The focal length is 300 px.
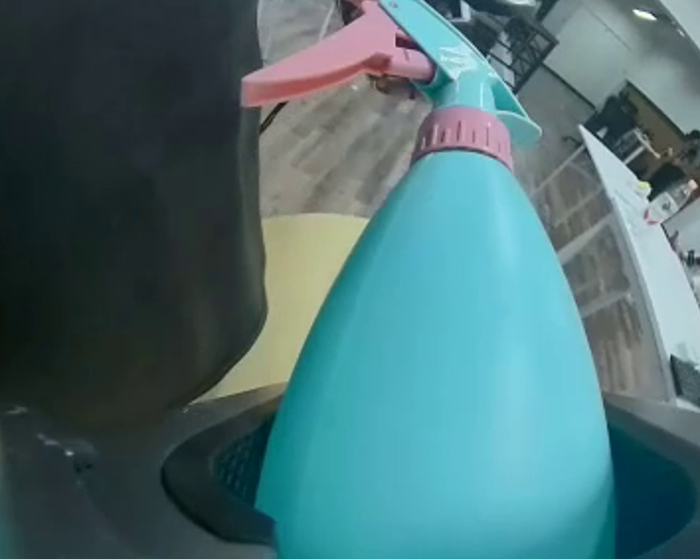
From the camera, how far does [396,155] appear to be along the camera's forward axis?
6.500ft

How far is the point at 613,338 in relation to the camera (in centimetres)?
176.9

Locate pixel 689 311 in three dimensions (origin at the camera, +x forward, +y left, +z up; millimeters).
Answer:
(773, -1425, -205)

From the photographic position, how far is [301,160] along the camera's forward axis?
67.84 inches

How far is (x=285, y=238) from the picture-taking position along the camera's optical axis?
0.504 m

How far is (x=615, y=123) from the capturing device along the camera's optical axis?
264.5 centimetres

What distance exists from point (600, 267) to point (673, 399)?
7.291ft

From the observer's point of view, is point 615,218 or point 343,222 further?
point 615,218

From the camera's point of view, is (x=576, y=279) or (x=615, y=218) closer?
(x=615, y=218)

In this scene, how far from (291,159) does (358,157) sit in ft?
1.428

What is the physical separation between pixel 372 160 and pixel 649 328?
1763 mm

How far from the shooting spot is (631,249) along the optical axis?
83.2 cm

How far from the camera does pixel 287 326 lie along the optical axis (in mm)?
444

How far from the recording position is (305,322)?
45.4 centimetres

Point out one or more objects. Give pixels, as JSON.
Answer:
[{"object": "teal bottle", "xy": [439, 407]}]

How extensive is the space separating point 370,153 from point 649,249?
1729mm

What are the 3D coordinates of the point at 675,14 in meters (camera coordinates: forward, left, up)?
(1.221, -3.388, 2.971)

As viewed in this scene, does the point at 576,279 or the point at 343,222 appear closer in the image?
the point at 343,222
